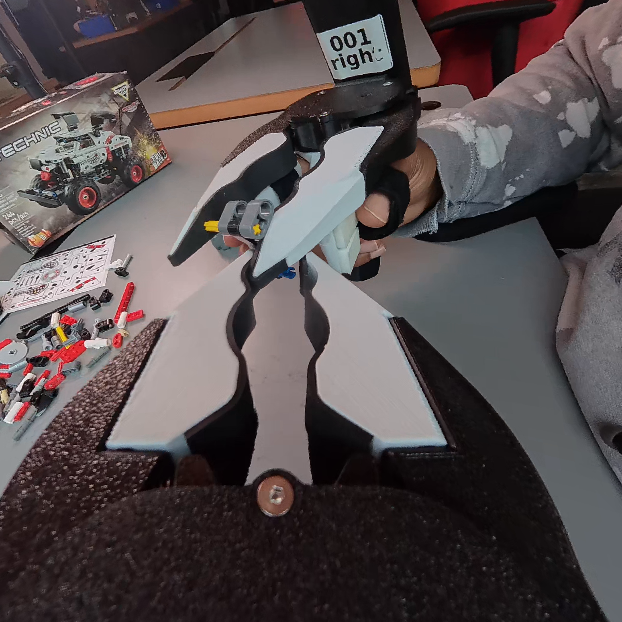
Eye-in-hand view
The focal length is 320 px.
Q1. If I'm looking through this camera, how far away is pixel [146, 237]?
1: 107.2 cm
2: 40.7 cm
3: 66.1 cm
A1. 2: 40.7 cm

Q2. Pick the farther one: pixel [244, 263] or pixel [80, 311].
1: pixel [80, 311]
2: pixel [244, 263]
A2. 1: pixel [80, 311]

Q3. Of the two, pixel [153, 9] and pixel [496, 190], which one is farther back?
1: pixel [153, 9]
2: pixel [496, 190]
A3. 1: pixel [153, 9]

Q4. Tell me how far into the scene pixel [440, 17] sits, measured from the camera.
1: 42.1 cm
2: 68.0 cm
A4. 2: 68.0 cm

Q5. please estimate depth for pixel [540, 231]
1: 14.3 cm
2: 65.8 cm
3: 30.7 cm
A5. 3: 30.7 cm

